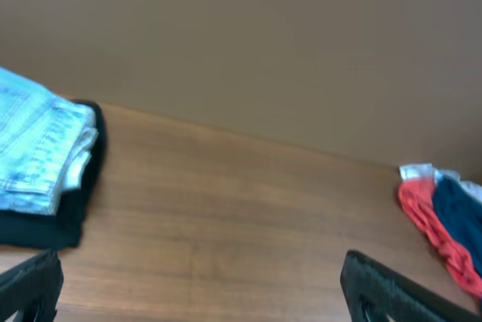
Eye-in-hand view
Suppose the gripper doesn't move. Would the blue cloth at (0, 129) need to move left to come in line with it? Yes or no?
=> no
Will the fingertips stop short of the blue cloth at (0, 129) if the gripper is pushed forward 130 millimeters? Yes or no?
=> yes
